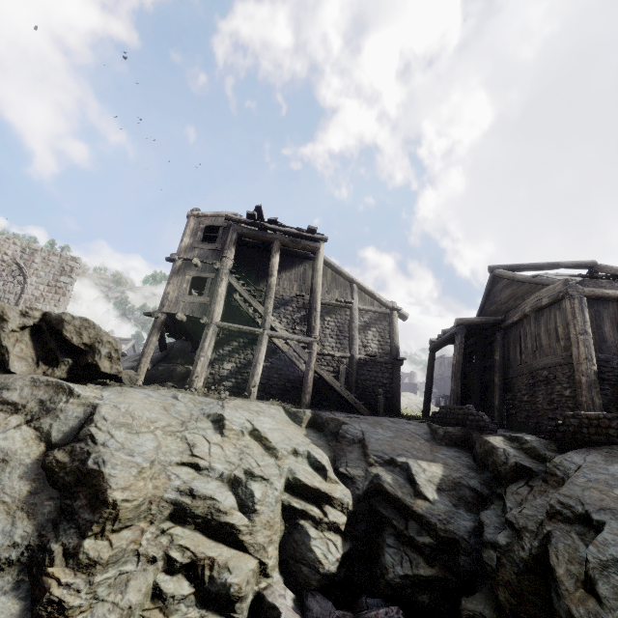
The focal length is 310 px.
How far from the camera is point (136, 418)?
24.6ft

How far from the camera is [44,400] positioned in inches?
290

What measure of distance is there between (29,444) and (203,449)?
3.64 m

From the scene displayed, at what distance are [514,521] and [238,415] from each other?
7.14m

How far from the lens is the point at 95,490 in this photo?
5.97 m

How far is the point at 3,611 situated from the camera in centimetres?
503

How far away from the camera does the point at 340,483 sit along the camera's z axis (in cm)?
912

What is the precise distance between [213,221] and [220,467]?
459 inches

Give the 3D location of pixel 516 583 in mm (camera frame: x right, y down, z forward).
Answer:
(3839, 5091, 5727)

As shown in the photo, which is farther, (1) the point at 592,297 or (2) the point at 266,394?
(2) the point at 266,394

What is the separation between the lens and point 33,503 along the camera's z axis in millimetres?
6027

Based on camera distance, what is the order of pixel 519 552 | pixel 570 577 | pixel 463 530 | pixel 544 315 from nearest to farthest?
pixel 570 577, pixel 519 552, pixel 463 530, pixel 544 315

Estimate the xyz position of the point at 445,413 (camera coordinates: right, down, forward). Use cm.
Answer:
(535, 410, 1209)

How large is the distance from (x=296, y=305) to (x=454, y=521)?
38.5ft

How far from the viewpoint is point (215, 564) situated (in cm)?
652

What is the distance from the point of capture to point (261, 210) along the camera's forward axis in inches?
592

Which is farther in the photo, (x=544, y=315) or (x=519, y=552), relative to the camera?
(x=544, y=315)

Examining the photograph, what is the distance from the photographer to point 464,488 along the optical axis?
342 inches

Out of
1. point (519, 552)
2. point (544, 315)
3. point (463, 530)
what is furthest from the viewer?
point (544, 315)

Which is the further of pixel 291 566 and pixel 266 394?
pixel 266 394

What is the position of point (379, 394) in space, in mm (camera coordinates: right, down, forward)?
(3218, 3928, 14203)

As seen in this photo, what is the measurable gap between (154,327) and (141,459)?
25.0 feet

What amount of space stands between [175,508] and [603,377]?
1314cm
